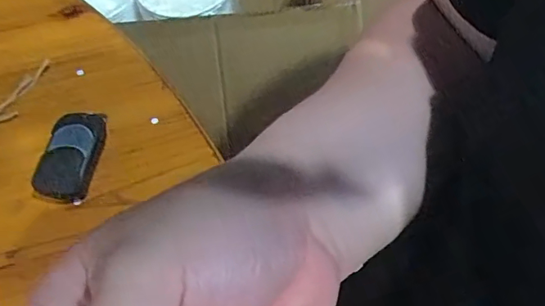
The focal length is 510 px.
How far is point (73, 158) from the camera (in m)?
0.335
